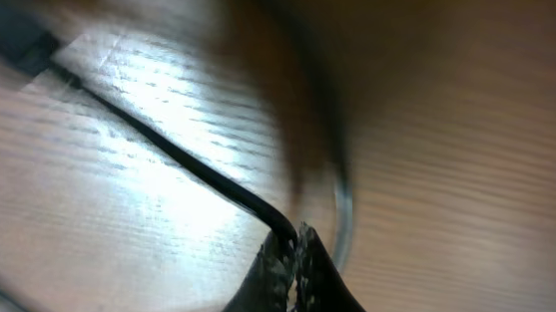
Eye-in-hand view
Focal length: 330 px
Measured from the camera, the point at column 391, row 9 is 8.3 centimeters away.
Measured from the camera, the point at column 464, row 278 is 14.7 centimeters away.
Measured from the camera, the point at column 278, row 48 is 8.7 centimeters away.
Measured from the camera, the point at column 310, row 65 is 9.0 centimeters away.
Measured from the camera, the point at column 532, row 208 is 12.5 centimeters away.
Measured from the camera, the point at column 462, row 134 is 10.4 centimeters away.
